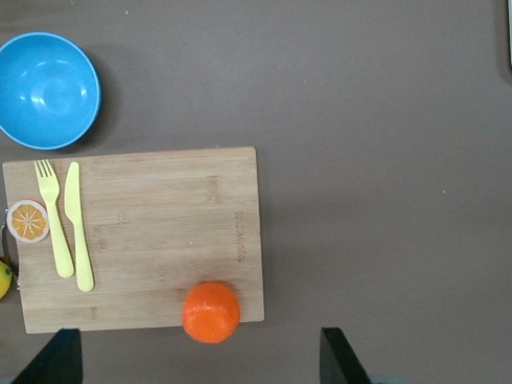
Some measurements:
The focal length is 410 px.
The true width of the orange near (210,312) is 70 millimeters.
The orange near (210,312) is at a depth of 487 millimeters.
